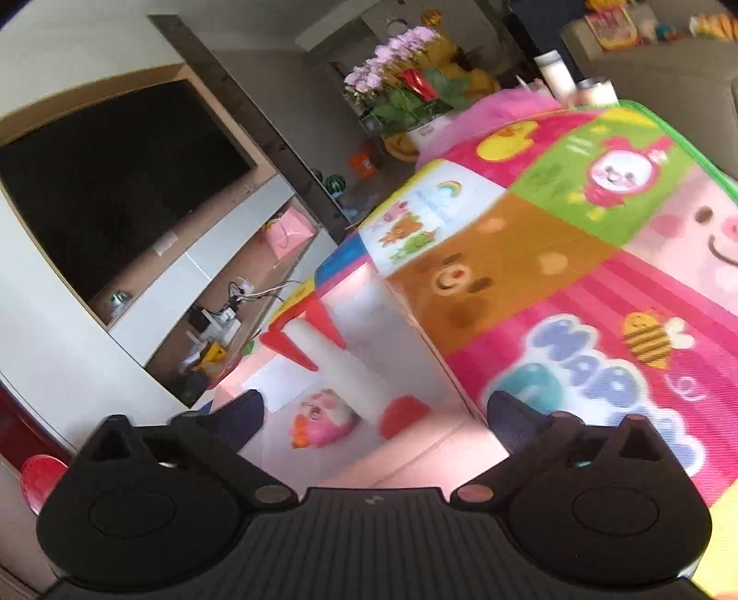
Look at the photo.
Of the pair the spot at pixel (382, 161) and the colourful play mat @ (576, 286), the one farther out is the spot at pixel (382, 161).
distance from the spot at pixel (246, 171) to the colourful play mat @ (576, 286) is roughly two hundred twenty-nine centimetres
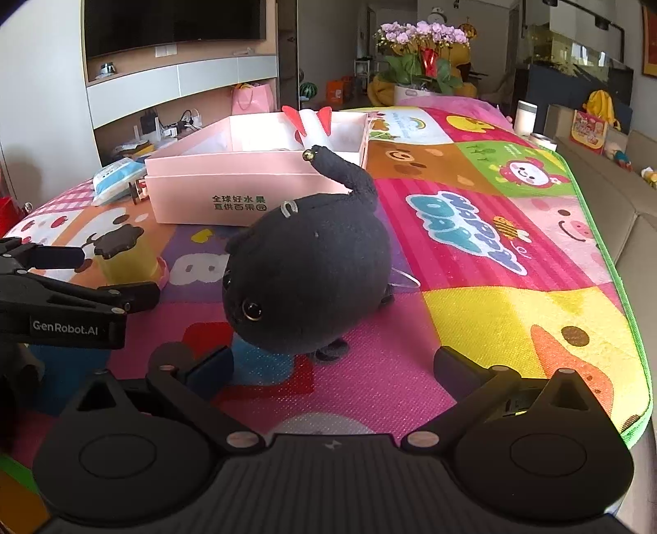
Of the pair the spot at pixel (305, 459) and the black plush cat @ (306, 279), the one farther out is the black plush cat @ (306, 279).
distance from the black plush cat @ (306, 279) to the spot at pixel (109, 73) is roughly one hundred fifty-four centimetres
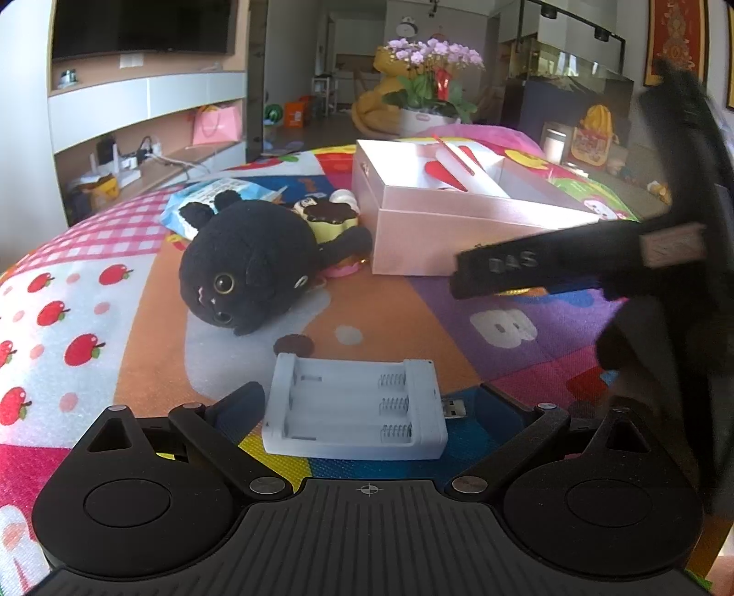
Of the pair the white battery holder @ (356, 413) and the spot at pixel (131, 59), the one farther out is the spot at pixel (131, 59).
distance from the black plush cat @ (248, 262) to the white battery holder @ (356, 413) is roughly nine centimetres
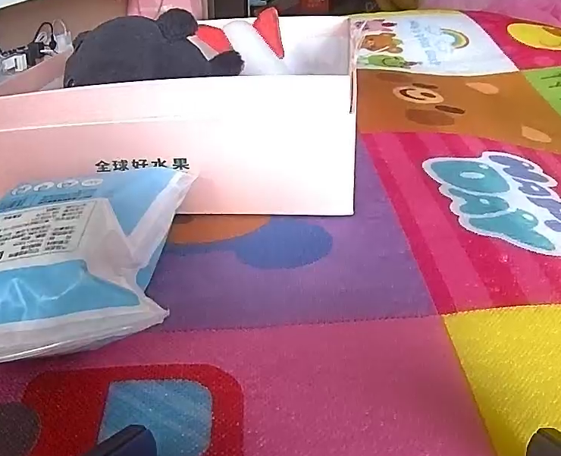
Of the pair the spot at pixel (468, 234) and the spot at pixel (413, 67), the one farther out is the spot at pixel (413, 67).
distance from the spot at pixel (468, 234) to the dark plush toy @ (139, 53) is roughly eighteen centimetres
